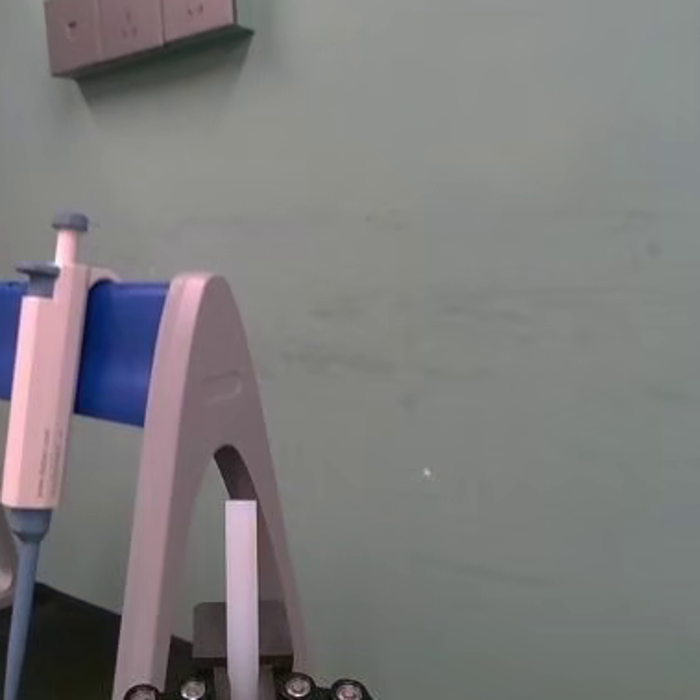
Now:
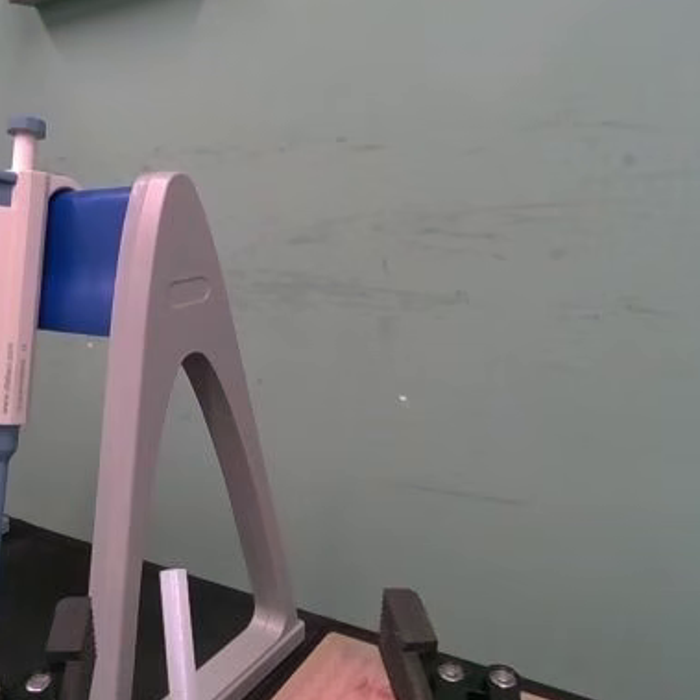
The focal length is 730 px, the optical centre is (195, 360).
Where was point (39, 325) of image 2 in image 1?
[75, 411]
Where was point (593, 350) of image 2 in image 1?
[619, 433]
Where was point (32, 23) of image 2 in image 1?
[72, 95]
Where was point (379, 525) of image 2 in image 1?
[401, 599]
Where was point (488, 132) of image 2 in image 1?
[513, 216]
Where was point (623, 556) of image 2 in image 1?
[651, 644]
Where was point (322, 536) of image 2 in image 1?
[343, 607]
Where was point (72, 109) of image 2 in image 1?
[107, 178]
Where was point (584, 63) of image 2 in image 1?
[608, 155]
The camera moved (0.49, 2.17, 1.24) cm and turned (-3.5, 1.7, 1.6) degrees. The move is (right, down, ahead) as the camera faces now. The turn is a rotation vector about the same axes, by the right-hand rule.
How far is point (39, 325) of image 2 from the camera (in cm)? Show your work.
Match in image 1: (75, 411)
Lens distortion: small
Without the rotation = (75, 411) rotated by (3.5, -1.7, -1.6) degrees = (54, 370)
Shift in y = 370 − 325 = 45 px
Pixels from centre = 370 − 360 = 10 px
Depth = (focal length × move down − pixels from centre × move ahead) / shift = (730 × 2.17 − 10 × 1.24) / 45 = (1584.1 − 12.4) / 45 = 1571.7 / 45 = 34.9 cm
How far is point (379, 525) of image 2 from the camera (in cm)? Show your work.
Match in image 1: (401, 599)
Lens distortion: small
Without the rotation = (401, 599) rotated by (3.5, -1.7, -1.6) degrees = (380, 544)
Shift in y = 544 − 525 = 19 px
Pixels from centre = 544 − 360 = 184 px
Depth = (focal length × move down − pixels from centre × move ahead) / shift = (730 × 2.17 − 184 × 1.24) / 19 = (1584.1 − 228.16) / 19 = 1355.94 / 19 = 71.4 cm
